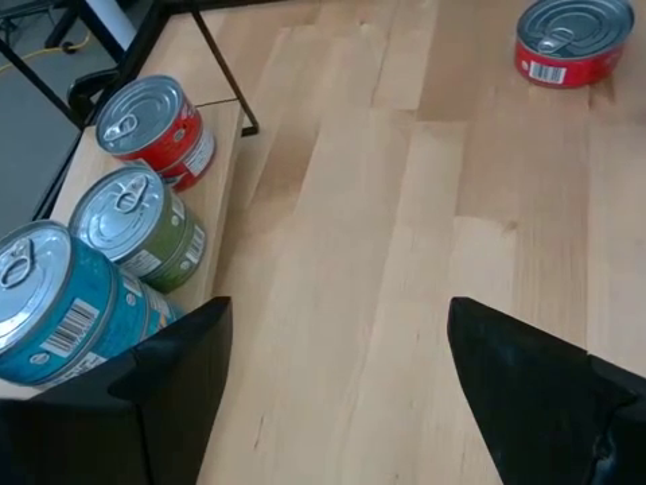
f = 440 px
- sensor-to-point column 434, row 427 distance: 11.5 inches
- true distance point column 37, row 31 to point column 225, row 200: 112.0 inches
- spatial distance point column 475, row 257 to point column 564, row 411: 11.3 inches
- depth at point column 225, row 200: 15.0 inches
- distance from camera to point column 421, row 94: 16.9 inches
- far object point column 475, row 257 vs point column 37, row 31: point column 37, row 31
